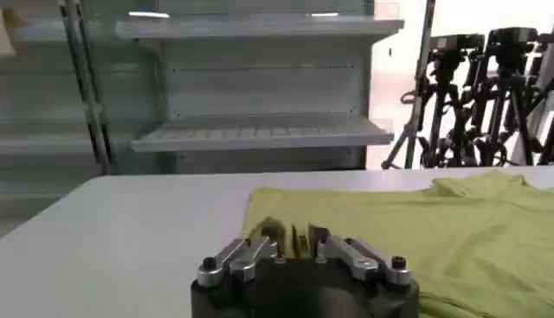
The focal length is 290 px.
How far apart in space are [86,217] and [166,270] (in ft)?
0.594

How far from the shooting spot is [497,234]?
32.6 cm

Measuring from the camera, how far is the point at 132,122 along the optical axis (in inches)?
39.67

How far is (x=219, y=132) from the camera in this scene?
1.060m

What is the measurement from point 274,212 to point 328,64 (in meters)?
1.028

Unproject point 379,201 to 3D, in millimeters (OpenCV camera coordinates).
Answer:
(145, 56, 406)

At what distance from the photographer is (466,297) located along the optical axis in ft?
0.788

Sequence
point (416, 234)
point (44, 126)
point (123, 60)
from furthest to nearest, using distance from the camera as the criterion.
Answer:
1. point (44, 126)
2. point (123, 60)
3. point (416, 234)

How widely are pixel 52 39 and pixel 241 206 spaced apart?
899 millimetres

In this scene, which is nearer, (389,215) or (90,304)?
(90,304)

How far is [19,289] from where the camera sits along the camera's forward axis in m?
0.263

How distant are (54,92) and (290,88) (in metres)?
1.051

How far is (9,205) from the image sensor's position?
1359mm

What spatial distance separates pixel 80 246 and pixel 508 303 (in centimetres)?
42.3

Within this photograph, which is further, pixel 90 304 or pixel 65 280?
pixel 65 280

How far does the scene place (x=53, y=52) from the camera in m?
1.218

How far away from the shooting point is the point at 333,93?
129.4 cm

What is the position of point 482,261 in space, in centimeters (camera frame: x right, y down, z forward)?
(20.5, 9.9, 28.4)

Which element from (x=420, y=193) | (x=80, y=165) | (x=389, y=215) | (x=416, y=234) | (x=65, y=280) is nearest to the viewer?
(x=65, y=280)

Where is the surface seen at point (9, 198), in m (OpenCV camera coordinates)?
(-1.289, 0.172, 1.361)

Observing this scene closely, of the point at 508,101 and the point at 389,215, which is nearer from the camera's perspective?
the point at 389,215

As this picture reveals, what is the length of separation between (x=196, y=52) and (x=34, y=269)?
1.104 meters

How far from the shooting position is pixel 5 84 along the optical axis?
1.239m
